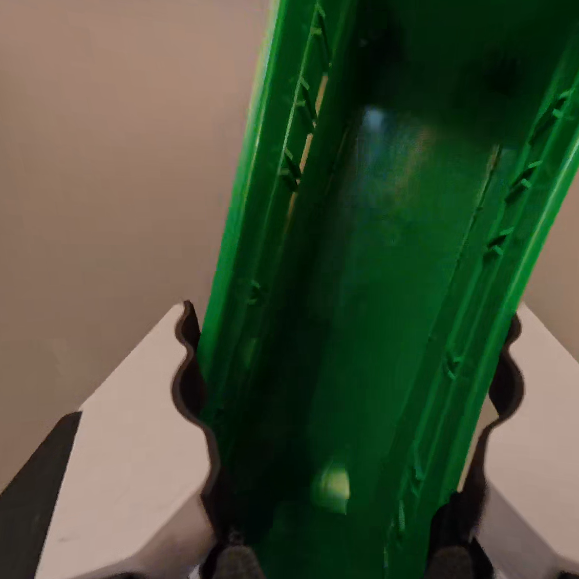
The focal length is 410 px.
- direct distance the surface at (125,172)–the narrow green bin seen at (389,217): 21 centimeters.
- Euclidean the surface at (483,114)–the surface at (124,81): 25 centimeters.
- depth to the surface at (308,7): 14 centimeters.
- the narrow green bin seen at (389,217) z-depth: 22 centimeters.
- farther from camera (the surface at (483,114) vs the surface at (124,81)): The surface at (124,81).
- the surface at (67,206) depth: 33 centimeters.
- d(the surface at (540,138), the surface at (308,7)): 9 centimeters.
